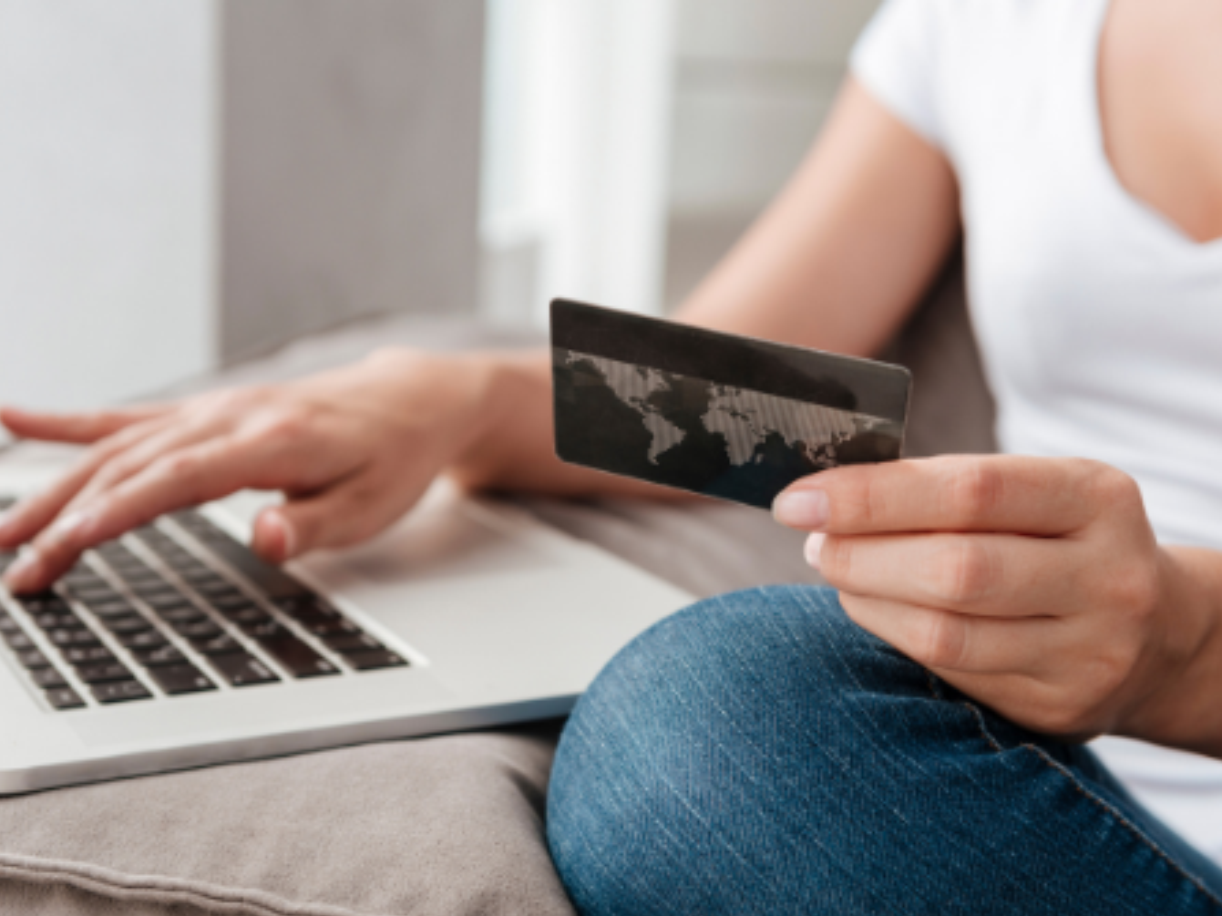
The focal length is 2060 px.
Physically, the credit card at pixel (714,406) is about 3.2 inches in length.
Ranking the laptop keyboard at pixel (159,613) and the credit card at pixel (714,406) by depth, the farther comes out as the laptop keyboard.
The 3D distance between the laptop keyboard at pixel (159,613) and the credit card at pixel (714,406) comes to 8.9 inches.
